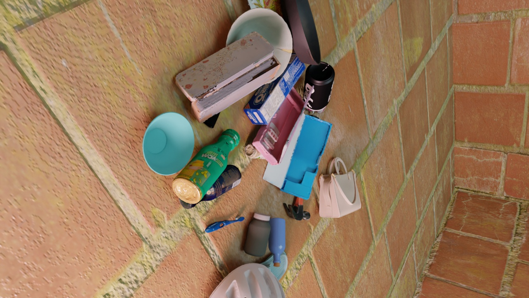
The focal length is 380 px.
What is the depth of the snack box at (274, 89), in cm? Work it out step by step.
Endpoints: (298, 57), (251, 123)
Physical size ≈ 20.9 cm
Apparent size = √((298 - 251)² + (123 - 57)²) = 81 px
Distance = focal length · physical size / apparent size = 380 · 20.9 / 81 = 98.0 cm
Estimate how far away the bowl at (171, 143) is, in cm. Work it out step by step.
Endpoints: (168, 112), (168, 175)
Physical size ≈ 12.3 cm
Apparent size = 175 - 112 = 63 px
Distance = focal length · physical size / apparent size = 380 · 12.3 / 63 = 74.2 cm
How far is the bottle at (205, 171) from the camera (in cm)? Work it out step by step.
Endpoints: (234, 130), (180, 200)
Physical size ≈ 19.1 cm
Apparent size = √((234 - 180)² + (200 - 130)²) = 88 px
Distance = focal length · physical size / apparent size = 380 · 19.1 / 88 = 82.5 cm
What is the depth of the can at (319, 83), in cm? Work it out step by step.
Endpoints: (321, 61), (313, 112)
Physical size ≈ 14.6 cm
Apparent size = √((321 - 313)² + (112 - 61)²) = 52 px
Distance = focal length · physical size / apparent size = 380 · 14.6 / 52 = 106.7 cm
